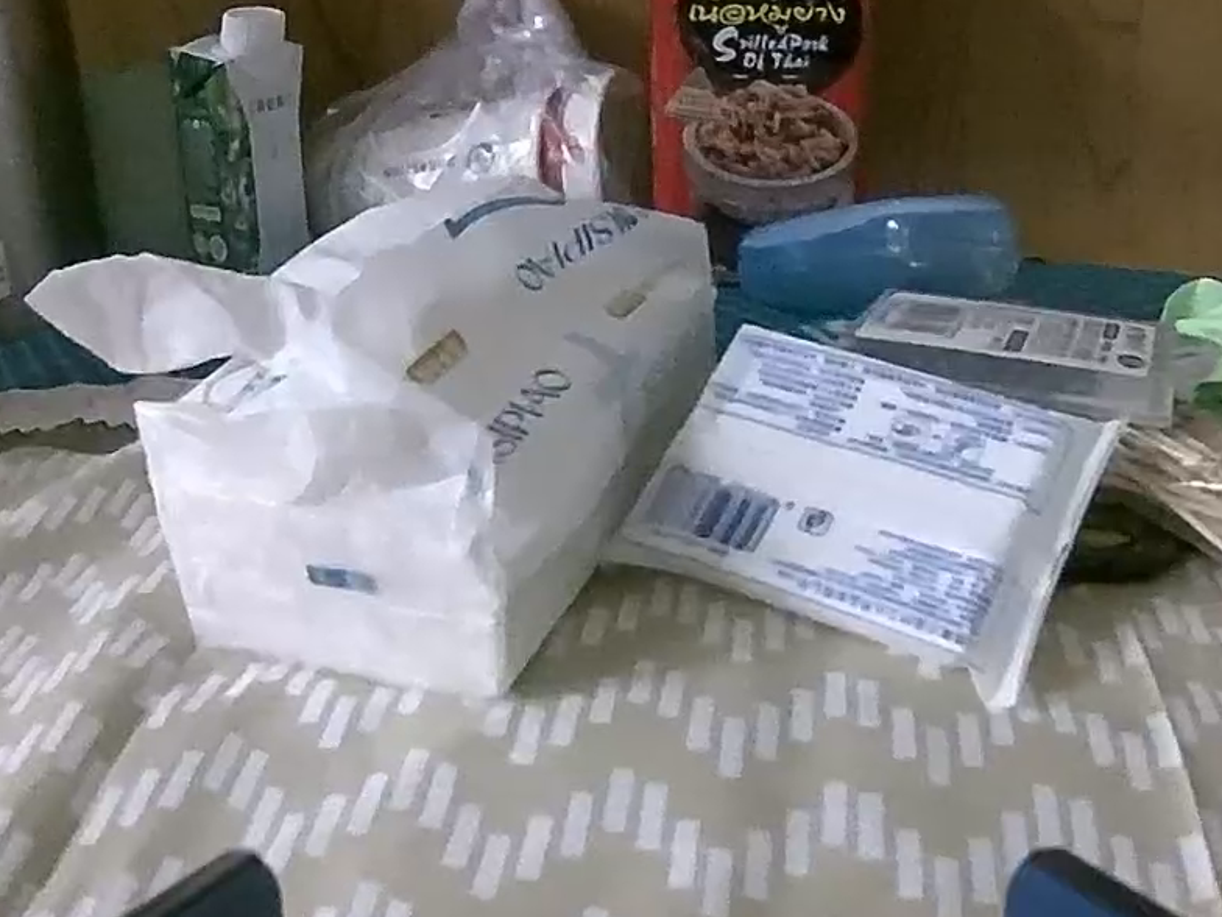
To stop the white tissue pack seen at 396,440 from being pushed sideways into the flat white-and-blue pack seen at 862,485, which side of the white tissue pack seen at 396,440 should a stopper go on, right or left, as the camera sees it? right
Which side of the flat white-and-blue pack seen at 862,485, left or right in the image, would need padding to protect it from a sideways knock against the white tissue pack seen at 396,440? left
